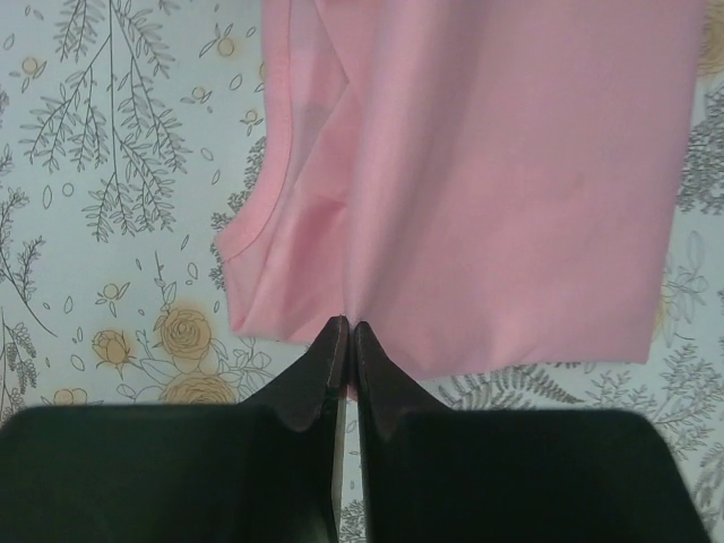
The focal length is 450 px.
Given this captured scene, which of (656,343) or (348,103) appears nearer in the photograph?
(348,103)

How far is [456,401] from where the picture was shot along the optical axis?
0.241 meters

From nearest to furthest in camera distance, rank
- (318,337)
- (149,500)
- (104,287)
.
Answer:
(149,500), (318,337), (104,287)

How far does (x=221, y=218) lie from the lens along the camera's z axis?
0.226 meters

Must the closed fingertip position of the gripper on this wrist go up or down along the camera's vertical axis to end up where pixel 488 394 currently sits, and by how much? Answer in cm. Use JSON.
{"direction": "down", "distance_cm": 4.7}

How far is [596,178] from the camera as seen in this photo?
0.203m

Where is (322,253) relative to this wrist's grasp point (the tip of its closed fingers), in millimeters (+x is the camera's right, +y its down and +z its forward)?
(-13, -28, 59)

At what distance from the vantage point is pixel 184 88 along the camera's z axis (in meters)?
0.219

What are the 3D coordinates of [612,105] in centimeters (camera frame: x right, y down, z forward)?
(11.8, -7.7, 20.0)

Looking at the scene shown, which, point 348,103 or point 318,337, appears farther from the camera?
point 348,103

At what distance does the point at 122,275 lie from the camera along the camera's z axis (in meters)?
0.227

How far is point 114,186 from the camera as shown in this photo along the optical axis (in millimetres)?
223

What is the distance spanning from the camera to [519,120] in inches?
7.60

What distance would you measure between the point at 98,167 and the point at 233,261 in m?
0.085

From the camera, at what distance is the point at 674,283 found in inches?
9.40

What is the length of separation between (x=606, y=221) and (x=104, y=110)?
24.9 cm

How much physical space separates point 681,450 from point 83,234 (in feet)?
1.137

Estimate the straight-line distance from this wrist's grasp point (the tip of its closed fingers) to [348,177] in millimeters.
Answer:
81

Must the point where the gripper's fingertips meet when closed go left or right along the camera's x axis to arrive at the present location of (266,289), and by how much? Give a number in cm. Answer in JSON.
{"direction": "left", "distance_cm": 4.0}

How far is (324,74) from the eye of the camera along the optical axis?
20.4 cm

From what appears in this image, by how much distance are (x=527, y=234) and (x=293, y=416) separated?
0.163 m

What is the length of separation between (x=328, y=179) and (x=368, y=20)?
0.076 metres

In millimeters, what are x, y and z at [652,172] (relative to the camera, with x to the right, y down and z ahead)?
(142, -49, 209)

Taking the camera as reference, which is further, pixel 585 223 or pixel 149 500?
pixel 585 223

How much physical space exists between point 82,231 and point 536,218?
22.3 centimetres

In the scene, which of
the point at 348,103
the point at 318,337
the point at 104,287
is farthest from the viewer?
the point at 104,287

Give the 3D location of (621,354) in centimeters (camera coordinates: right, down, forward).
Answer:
(13.9, 4.1, 22.8)
